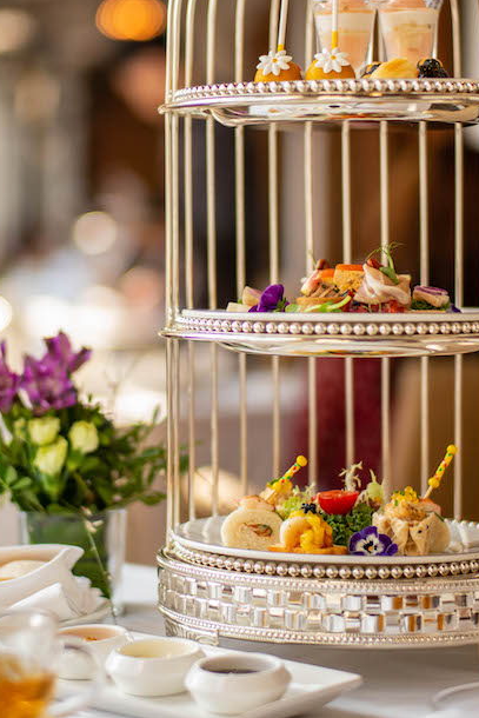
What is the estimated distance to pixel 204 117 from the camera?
6.13 ft

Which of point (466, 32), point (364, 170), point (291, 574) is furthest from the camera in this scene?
point (364, 170)

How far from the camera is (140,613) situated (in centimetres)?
176

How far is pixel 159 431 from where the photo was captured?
2850 mm

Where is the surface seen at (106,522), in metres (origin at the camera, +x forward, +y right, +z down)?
(1.74, -0.15, 0.18)

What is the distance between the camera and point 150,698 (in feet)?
4.43

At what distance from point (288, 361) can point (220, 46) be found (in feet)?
38.9

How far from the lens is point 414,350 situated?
64.1 inches

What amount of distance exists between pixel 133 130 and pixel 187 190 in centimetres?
2532

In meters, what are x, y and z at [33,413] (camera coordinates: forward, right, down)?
(1.73, -0.23, 0.06)

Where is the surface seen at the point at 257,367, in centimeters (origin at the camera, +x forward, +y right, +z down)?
(470, 5, 3)

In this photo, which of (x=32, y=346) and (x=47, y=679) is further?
(x=32, y=346)

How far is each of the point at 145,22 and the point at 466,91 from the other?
1179cm

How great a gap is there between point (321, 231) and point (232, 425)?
7611mm

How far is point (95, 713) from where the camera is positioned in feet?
4.39

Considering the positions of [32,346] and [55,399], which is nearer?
[55,399]

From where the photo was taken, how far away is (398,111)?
161 centimetres

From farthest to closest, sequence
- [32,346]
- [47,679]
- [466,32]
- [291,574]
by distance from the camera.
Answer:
[466,32] > [32,346] > [291,574] > [47,679]

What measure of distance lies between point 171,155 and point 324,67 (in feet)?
0.65

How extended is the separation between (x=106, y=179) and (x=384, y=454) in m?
25.1

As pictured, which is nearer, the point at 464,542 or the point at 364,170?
the point at 464,542

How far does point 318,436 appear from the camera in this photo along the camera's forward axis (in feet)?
10.4

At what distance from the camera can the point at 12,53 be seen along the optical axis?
1141cm
